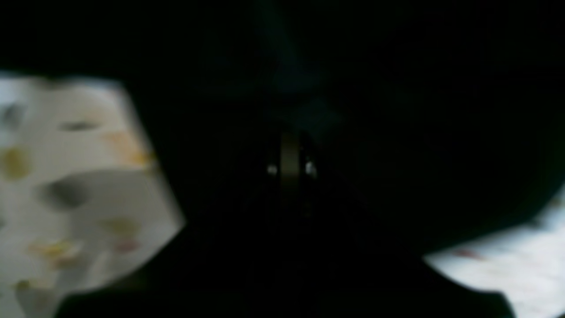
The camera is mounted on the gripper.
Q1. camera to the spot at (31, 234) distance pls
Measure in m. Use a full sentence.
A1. The range from the camera to the spot at (31, 234) is 0.105 meters.

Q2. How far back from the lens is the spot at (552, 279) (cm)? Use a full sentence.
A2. Seen from the camera, the spot at (552, 279) lies at a depth of 17.2 centimeters.

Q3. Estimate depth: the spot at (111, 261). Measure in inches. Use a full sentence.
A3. In camera coordinates, the spot at (111, 261) has a depth of 4.5 inches.

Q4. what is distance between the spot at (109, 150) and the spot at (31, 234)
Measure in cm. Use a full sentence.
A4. The estimated distance from the spot at (31, 234) to the spot at (109, 150) is 5.1 centimeters.

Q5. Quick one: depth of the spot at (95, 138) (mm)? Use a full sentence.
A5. In this image, the depth of the spot at (95, 138) is roughly 106 millimeters.

